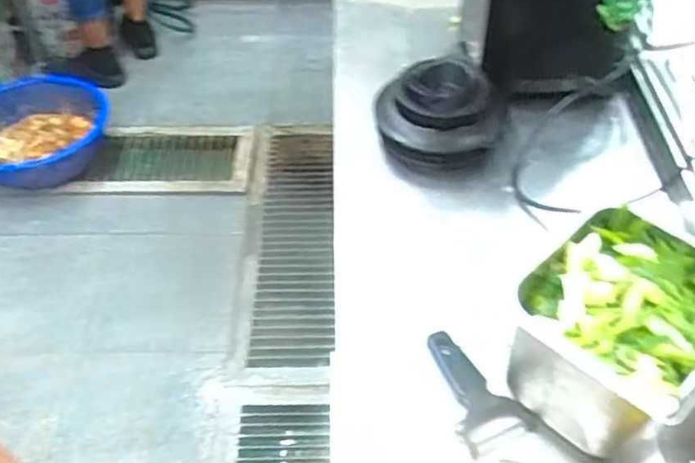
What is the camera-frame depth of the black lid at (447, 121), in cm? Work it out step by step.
Opposite edges: (373, 114), (504, 114)
Physical span across the line of sight ≈ 16.3 cm
Apparent span = 504 - 373 = 131 px
Focal length ≈ 660 px
Distance = focal length × physical span / apparent span = 660 × 16.3 / 131 = 82.1 cm
